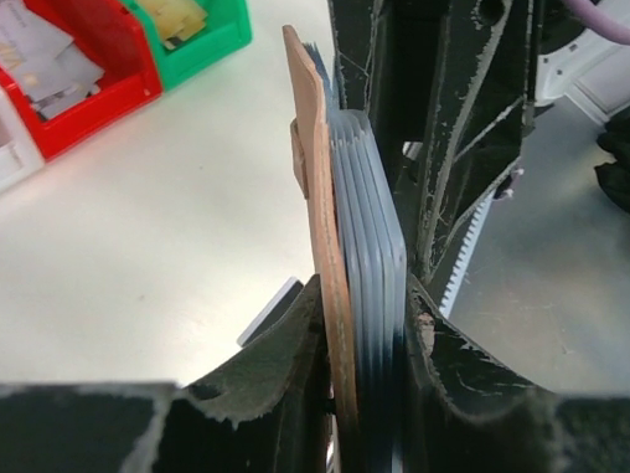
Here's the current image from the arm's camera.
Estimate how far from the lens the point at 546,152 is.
76.1 centimeters.
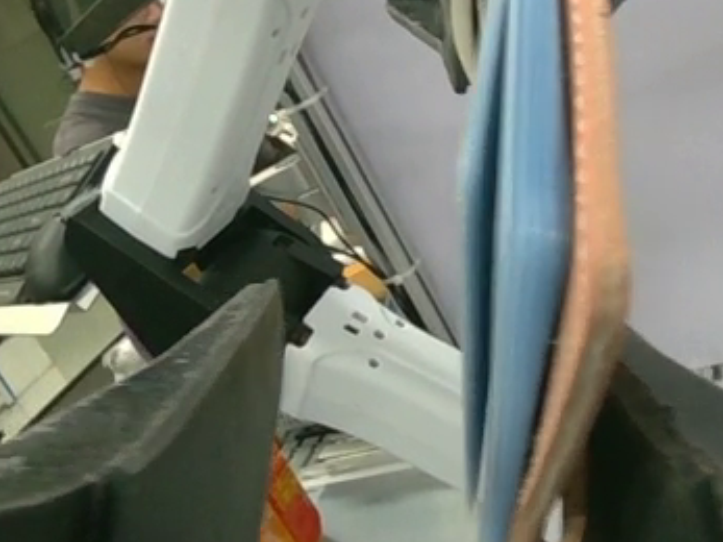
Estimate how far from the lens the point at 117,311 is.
46.8 centimeters.
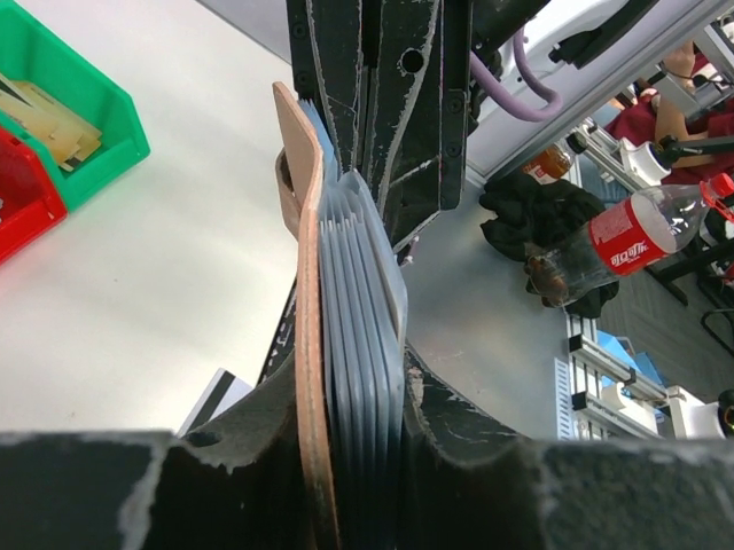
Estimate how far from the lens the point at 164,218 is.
54.7 centimeters.
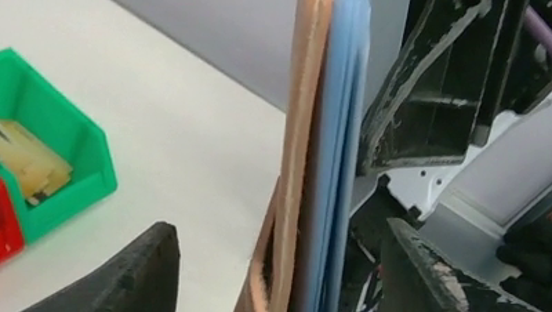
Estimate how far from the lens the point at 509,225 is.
96.4 centimeters.
